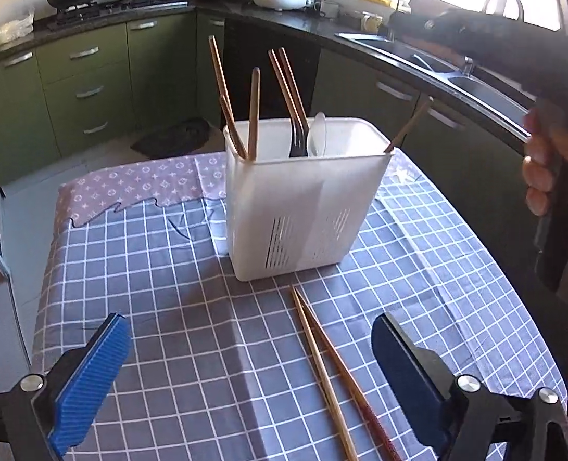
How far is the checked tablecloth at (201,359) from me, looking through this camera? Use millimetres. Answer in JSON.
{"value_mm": 274}
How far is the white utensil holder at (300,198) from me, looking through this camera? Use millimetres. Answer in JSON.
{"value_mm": 268}
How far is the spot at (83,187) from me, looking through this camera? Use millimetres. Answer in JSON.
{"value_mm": 409}
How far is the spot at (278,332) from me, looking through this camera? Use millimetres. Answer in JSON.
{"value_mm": 307}
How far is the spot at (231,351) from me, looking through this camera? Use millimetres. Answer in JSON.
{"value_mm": 285}
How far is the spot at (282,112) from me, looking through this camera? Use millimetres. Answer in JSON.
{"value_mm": 1317}
